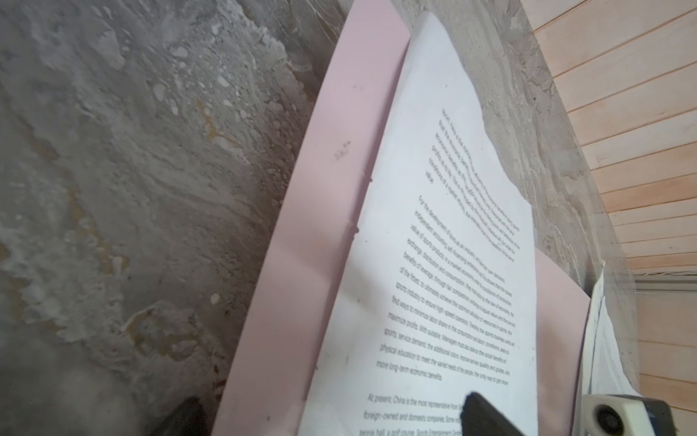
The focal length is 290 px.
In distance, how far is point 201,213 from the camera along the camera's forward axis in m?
0.10

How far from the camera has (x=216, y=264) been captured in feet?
0.34

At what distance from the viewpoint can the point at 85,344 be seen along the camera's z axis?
76mm

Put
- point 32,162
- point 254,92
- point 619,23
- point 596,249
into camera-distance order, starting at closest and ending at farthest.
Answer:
point 32,162
point 254,92
point 619,23
point 596,249

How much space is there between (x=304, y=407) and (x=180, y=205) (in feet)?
0.26

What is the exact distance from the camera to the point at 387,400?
0.12 meters

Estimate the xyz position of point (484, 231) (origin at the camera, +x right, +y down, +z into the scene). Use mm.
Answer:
(90, 10, 203)

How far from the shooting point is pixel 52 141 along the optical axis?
0.08 metres

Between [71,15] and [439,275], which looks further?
[439,275]

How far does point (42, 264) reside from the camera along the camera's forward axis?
2.88 inches

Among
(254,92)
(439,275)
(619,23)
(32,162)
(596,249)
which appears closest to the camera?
(32,162)

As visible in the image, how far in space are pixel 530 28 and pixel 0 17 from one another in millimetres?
475

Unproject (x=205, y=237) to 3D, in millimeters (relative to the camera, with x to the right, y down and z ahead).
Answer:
(-51, 7, 102)

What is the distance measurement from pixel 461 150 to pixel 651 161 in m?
0.56

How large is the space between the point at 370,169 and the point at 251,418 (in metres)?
0.10

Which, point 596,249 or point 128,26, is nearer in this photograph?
point 128,26

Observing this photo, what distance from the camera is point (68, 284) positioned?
0.08m

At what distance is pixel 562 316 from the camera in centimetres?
33.3

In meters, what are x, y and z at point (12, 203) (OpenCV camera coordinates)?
(-0.087, -0.004, 0.072)

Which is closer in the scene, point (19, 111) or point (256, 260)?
point (19, 111)

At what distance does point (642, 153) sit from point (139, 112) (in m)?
0.70

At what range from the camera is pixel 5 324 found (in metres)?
0.07

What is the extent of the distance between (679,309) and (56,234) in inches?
42.90
